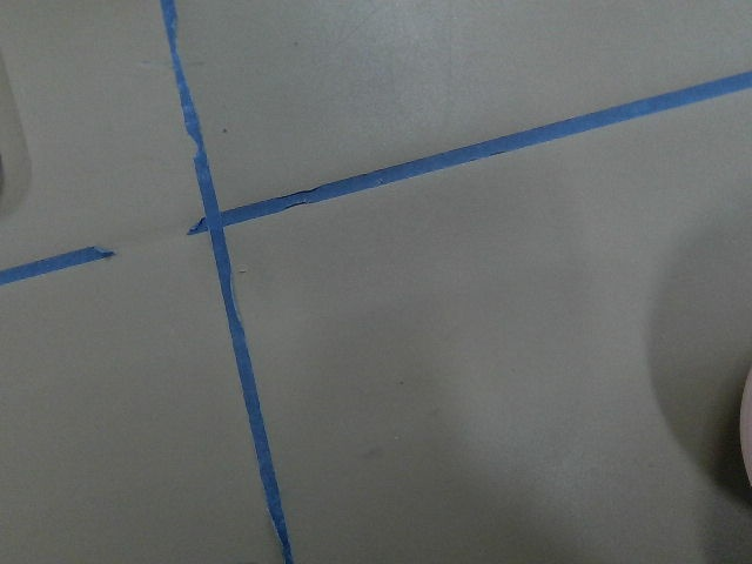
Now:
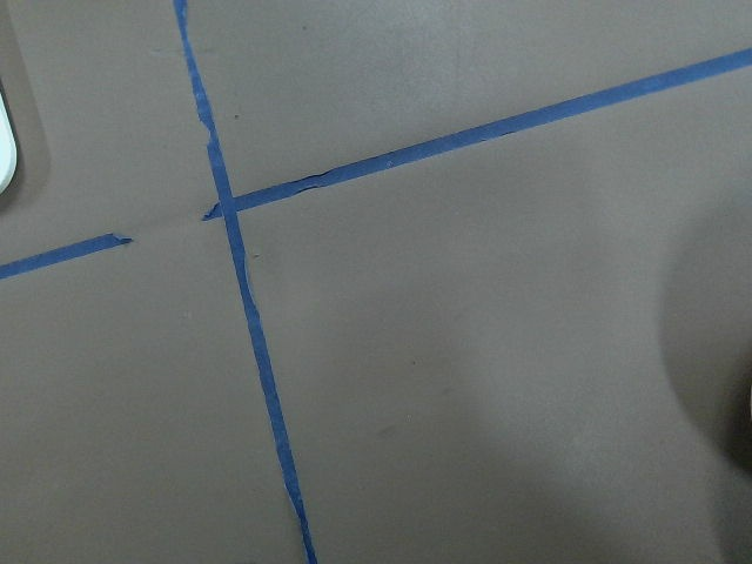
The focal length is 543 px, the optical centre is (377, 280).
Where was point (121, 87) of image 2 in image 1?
[107, 98]
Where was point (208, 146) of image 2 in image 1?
[195, 159]
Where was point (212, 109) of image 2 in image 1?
[200, 123]
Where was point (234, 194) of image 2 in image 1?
[221, 208]
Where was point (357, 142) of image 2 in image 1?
[347, 159]
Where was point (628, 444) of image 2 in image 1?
[616, 467]
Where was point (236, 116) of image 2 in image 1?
[225, 130]
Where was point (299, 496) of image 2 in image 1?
[281, 519]
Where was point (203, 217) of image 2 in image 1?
[189, 232]
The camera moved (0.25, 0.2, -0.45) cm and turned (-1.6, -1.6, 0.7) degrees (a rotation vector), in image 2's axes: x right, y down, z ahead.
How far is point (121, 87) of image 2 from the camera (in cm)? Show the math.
Same point in image 1: (107, 98)
Lens distortion: small
Without the rotation = (107, 98) rotated by (1.6, 1.6, -0.7) degrees = (121, 87)
Disparity in x = 121 - 121 = 0 px, too small to triangulate
Estimated depth ≈ 38.0 cm
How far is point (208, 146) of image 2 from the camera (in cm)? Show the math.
Same point in image 1: (195, 159)
Lens distortion: small
Without the rotation = (195, 159) rotated by (1.6, 1.6, -0.7) degrees = (209, 146)
Disparity in x = 209 - 208 = 1 px, too small to triangulate
Estimated depth ≈ 37.1 cm
